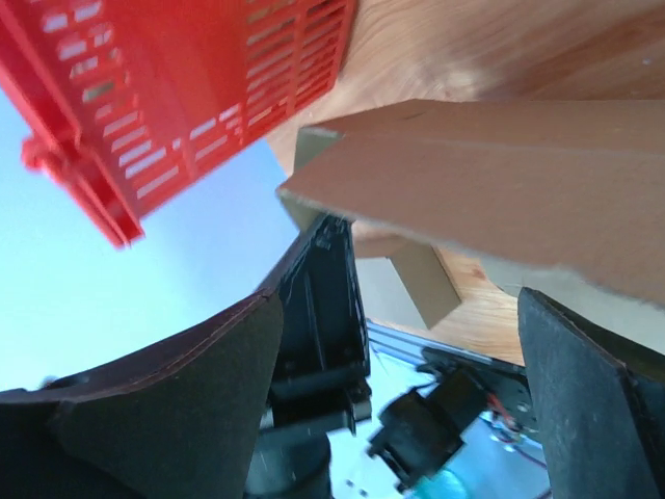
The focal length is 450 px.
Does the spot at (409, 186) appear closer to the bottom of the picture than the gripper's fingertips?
nope
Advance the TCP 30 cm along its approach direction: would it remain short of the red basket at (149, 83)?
nope
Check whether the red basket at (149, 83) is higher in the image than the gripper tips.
yep
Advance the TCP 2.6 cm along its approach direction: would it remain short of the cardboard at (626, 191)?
nope
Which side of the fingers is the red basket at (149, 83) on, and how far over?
left 13.5 cm
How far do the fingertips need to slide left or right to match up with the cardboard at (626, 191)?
right 7.3 cm
